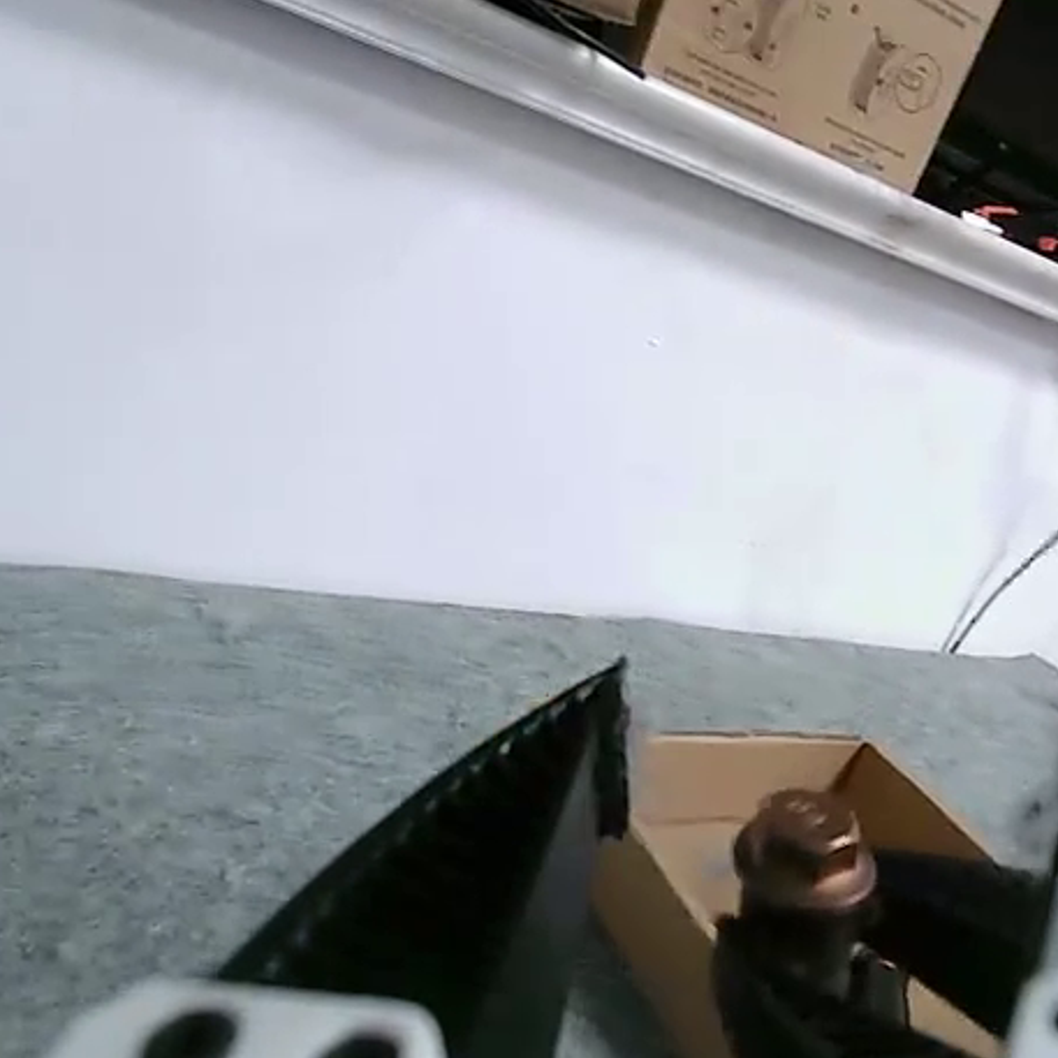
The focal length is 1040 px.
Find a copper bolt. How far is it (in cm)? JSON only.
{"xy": [802, 855], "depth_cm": 14.7}
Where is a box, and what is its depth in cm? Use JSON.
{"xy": [663, 885], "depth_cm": 32.5}
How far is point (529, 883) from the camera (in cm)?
9.6
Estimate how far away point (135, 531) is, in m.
0.454
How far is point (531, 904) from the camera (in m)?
0.094
